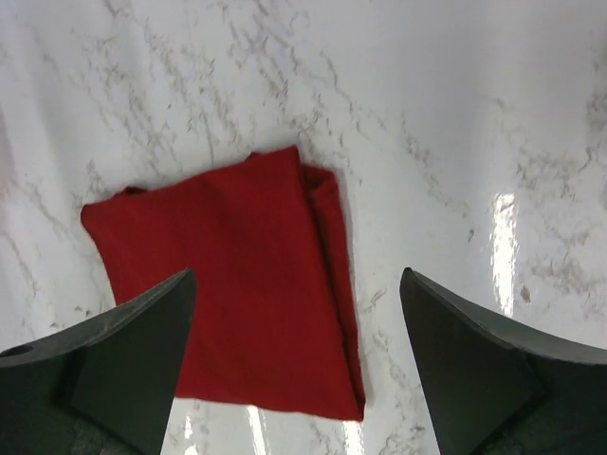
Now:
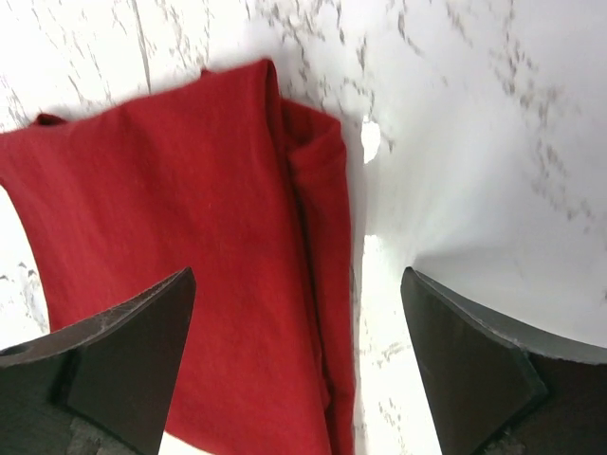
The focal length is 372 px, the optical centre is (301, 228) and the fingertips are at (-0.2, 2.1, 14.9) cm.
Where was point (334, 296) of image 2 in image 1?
[339, 269]
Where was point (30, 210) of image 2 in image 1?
[114, 254]
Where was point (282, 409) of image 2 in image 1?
[315, 352]
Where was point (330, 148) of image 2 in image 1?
[330, 187]
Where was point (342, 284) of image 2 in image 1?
[344, 263]
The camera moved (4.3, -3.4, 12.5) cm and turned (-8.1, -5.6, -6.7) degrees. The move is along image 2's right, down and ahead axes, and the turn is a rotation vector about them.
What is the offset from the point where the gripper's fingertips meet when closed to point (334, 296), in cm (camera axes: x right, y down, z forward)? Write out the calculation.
Match in image 1: (339, 269)
Lens distortion: small
Without the rotation = (339, 269) rotated by (8.1, 5.6, 6.7) degrees = (374, 223)
Parallax in y = 223 - 296 = -73 px
Pixels from centre = 223 - 228 = -5 px
Depth = (focal length × move down - pixels from centre × move ahead) / parallax = (372 × (-3.4) - (-5) × 12.5) / (-73) = (-1264.8 - (-62.5)) / (-73) = -1202.3 / (-73) = 16.5 cm
Right of the camera = (x - centre x) × depth / focal length = (334 - 301) × 16.5 / 372 = 1.5 cm
Down from the camera = (y - centre y) × depth / focal length = (296 - 228) × 16.5 / 372 = 3.0 cm
Offset = (right, down, depth) - fingertips = (1.5, 3.0, 16.5) - (-0.2, 2.1, 14.9) = (1.7, 0.9, 1.6) cm
Between the fingers? maybe
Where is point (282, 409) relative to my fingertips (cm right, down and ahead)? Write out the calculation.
Match in image 1: (315, 352)
Lens distortion: small
Without the rotation = (315, 352) rotated by (8.1, 5.6, 6.7) degrees = (339, 299)
Parallax in y = 299 - 409 = -110 px
Pixels from centre = 299 - 228 = 71 px
Depth = (focal length × move down - pixels from centre × move ahead) / parallax = (372 × (-3.4) - 71 × 12.5) / (-110) = (-1264.8 - 887.5) / (-110) = -2152.3 / (-110) = 19.6 cm
Right of the camera = (x - centre x) × depth / focal length = (282 - 301) × 19.6 / 372 = -1.0 cm
Down from the camera = (y - centre y) × depth / focal length = (409 - 228) × 19.6 / 372 = 9.5 cm
Offset = (right, down, depth) - fingertips = (-1.0, 9.5, 19.6) - (-0.2, 2.1, 14.9) = (-0.8, 7.4, 4.7) cm
Between the fingers? no
